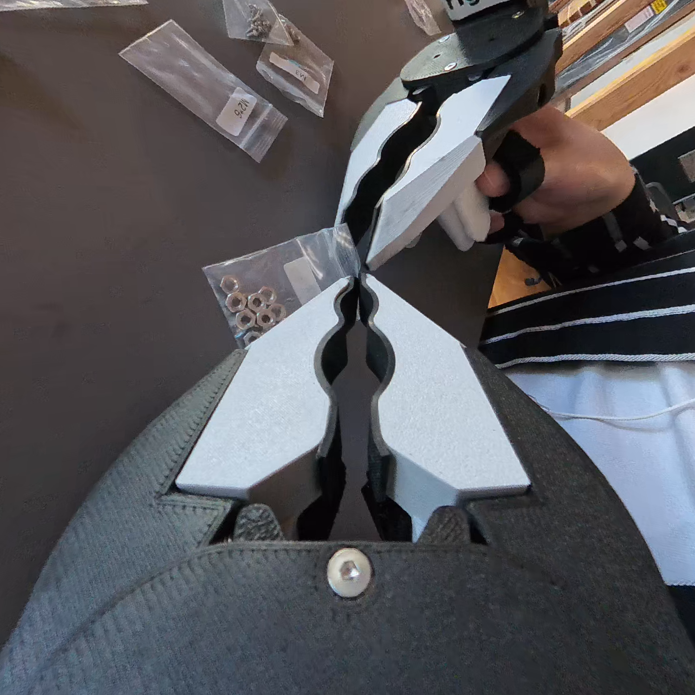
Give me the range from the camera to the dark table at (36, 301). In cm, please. 10.5 cm
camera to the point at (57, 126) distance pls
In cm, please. 11.7 cm
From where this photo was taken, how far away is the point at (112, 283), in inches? 4.6 in
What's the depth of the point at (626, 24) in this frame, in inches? 159.9 in
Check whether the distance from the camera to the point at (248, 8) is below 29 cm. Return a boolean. true
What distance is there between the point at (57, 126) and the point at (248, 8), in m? 0.130 m
